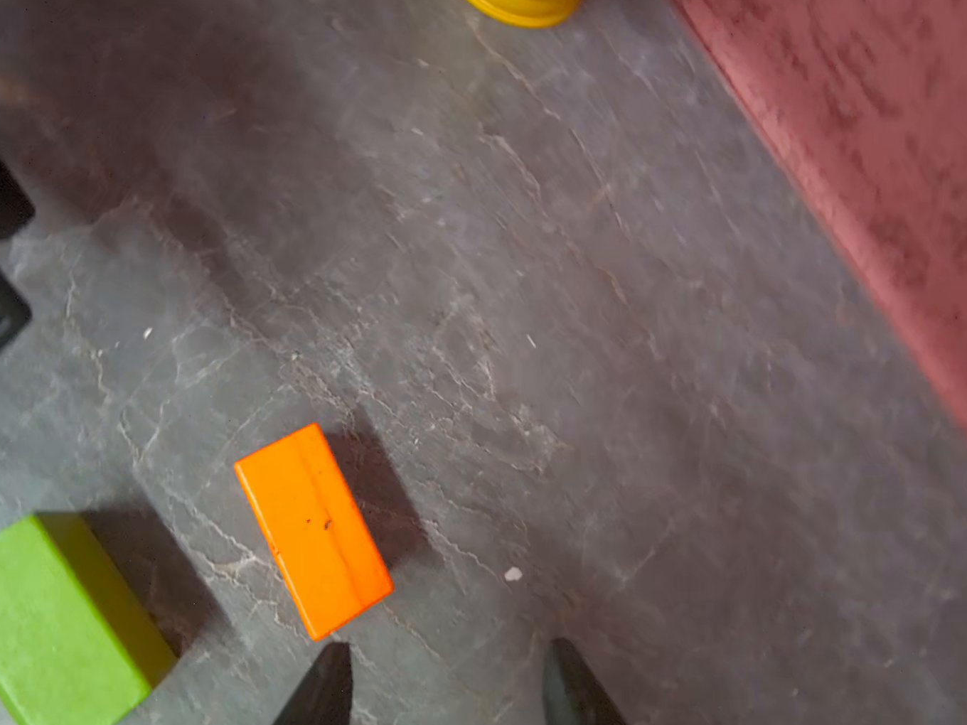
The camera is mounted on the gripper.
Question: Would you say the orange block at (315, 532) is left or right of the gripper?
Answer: Left.

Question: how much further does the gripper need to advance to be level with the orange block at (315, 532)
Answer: 0.059 m.

